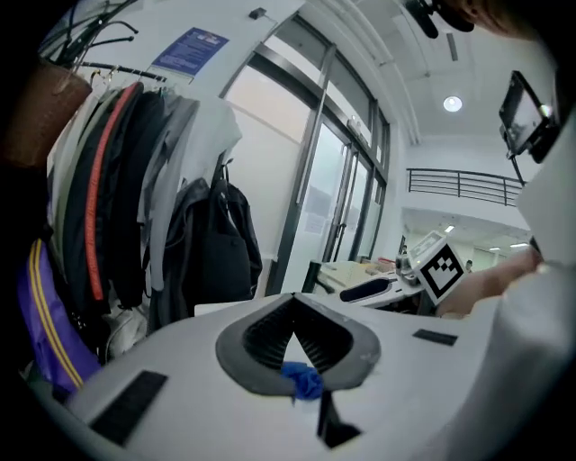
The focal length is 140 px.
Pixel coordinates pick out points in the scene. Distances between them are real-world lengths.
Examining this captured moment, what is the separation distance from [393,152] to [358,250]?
280.9 centimetres

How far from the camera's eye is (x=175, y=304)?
37.3cm

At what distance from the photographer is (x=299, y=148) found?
129.9 centimetres

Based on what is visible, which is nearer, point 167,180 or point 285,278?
point 167,180

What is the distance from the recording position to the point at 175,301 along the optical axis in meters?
0.374

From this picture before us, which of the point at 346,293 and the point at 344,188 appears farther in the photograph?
the point at 344,188

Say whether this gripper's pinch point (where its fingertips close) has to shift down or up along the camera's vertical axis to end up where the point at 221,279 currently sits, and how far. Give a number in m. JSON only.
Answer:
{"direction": "down", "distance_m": 0.120}

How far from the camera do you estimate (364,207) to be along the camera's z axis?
228.0 cm

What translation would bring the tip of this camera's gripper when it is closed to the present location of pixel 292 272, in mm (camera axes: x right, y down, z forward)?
(19, 465, 1418)

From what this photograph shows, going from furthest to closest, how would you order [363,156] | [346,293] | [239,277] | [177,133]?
[363,156]
[239,277]
[177,133]
[346,293]

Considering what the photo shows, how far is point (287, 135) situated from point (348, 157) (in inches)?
40.64

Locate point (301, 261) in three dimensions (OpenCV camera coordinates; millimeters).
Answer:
(134, 402, 1579)

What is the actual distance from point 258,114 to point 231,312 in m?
1.420

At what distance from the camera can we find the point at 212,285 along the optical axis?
1.289 feet

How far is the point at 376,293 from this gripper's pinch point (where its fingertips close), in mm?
199

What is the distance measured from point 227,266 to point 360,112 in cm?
320.0

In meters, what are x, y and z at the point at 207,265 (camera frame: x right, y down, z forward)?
(-0.261, 0.119, 0.386)

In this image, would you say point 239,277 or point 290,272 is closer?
point 239,277

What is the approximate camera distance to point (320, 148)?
1.442 metres

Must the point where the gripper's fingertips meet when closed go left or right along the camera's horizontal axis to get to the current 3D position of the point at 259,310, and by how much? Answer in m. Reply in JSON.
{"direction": "left", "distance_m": 0.027}

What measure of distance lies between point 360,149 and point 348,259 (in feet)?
6.250

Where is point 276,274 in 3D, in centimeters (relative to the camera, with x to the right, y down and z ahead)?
(-13.4, 48.1, 135.7)

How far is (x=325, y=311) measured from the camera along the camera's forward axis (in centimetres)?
7.5

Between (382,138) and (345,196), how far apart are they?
2.814 meters

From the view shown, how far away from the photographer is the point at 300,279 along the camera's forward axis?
1.643m

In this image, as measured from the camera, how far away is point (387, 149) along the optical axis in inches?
111.96

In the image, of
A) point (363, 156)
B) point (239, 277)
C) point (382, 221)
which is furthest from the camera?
point (382, 221)
